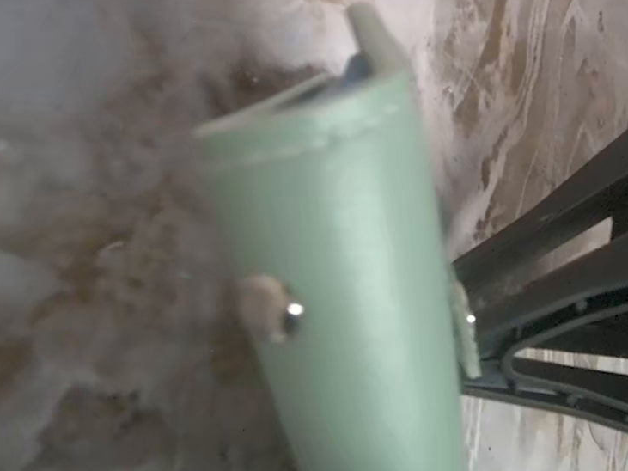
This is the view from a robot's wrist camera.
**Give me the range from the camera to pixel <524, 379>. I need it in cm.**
around 12.7 cm

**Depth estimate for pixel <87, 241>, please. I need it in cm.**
around 10.2 cm

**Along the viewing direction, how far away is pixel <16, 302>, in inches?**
around 3.7 in

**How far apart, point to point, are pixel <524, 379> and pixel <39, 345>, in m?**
around 0.094 m

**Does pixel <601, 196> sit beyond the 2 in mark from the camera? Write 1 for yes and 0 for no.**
1

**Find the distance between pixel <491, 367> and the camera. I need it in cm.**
around 12.7 cm

